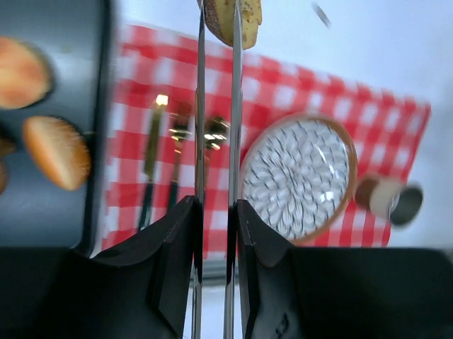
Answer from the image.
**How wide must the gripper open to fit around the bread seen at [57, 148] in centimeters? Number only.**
5.0

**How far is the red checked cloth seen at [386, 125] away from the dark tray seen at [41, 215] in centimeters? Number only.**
53.3

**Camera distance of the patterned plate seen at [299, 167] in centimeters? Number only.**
43.1

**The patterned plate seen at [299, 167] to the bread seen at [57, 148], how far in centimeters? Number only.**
32.2

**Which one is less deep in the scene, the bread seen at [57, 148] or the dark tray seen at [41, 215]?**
bread

